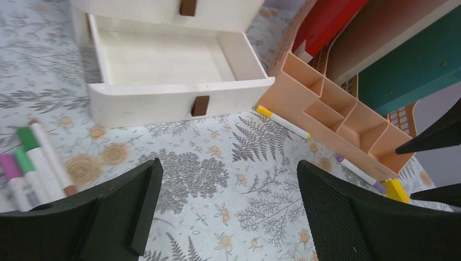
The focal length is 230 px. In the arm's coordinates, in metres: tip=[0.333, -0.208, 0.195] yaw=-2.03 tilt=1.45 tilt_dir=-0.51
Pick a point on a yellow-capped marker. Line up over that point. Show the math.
Yellow-capped marker: pixel (261, 110)
Where the gripper would land: (169, 219)
Error right in the image ≈ 0.140 m
Error up in the image ≈ 0.209 m
Image right, in the arm's axes = (cos(yaw), sin(yaw)) = (cos(-2.03), sin(-2.03)) = (-0.443, -0.896)
Image up, in the arm's axes = (-sin(yaw), cos(yaw)) = (0.896, -0.443)
Move = error right × image right + error up × image up = 0.140 × (-0.443, -0.896) + 0.209 × (0.896, -0.443) = (0.125, -0.218) m
New position = tip + move = (0.333, -0.208) + (0.125, -0.218) = (0.458, -0.426) m
Distance to move = √(0.125² + (-0.218)²) = 0.251 m
Lined up before the move (within 0.02 m)? 0.251 ≥ 0.02, so no
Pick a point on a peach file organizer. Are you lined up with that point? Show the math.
Peach file organizer: pixel (304, 98)
Where the gripper would land: (169, 219)
Error right in the image ≈ 0.191 m
Error up in the image ≈ 0.208 m
Image right, in the arm's axes = (cos(yaw), sin(yaw)) = (cos(-2.03), sin(-2.03)) = (-0.443, -0.896)
Image up, in the arm's axes = (-sin(yaw), cos(yaw)) = (0.896, -0.443)
Move = error right × image right + error up × image up = 0.191 × (-0.443, -0.896) + 0.208 × (0.896, -0.443) = (0.102, -0.263) m
New position = tip + move = (0.333, -0.208) + (0.102, -0.263) = (0.435, -0.471) m
Distance to move = √(0.102² + (-0.263)²) = 0.282 m
Lined up (within 0.02 m)? 0.282 ≥ 0.02, so no
